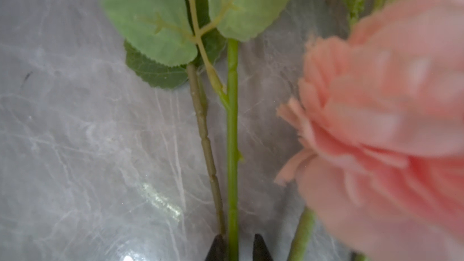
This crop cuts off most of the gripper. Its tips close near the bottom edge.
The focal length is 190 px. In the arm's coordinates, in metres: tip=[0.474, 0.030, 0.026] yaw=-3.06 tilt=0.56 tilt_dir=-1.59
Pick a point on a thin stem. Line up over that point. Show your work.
Thin stem: at (295, 250)
Spot straight below the gripper: (235, 237)
Offset right in the image ≈ 0.029 m
Offset up in the image ≈ -0.001 m
Image right, in the arm's axes = (cos(yaw), sin(yaw)) = (cos(-3.06), sin(-3.06)) = (-0.997, -0.082)
Image up, in the arm's axes = (-sin(yaw), cos(yaw)) = (0.082, -0.997)
Move = offset right × image right + offset up × image up = 0.029 × (-0.997, -0.082) + (-0.001) × (0.082, -0.997) = (-0.029, -0.001) m
Target = tip + move = (0.474, 0.030) + (-0.029, -0.001) = (0.445, 0.029) m
Length of the move = √((-0.029)² + (-0.001)²) = 0.029 m
Lined up before moving (within 0.02 m)? 0.029 ≥ 0.02, so no
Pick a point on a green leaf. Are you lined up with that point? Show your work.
Green leaf: at (147, 11)
Spot straight below the gripper: (235, 237)
Offset right in the image ≈ -0.041 m
Offset up in the image ≈ 0.102 m
Image right, in the arm's axes = (cos(yaw), sin(yaw)) = (cos(-3.06), sin(-3.06)) = (-0.997, -0.082)
Image up, in the arm's axes = (-sin(yaw), cos(yaw)) = (0.082, -0.997)
Move = offset right × image right + offset up × image up = -0.041 × (-0.997, -0.082) + 0.102 × (0.082, -0.997) = (0.049, -0.098) m
Target = tip + move = (0.474, 0.030) + (0.049, -0.098) = (0.523, -0.068) m
Length of the move = √(0.049² + (-0.098)²) = 0.110 m
Lined up (within 0.02 m)? 0.110 ≥ 0.02, so no
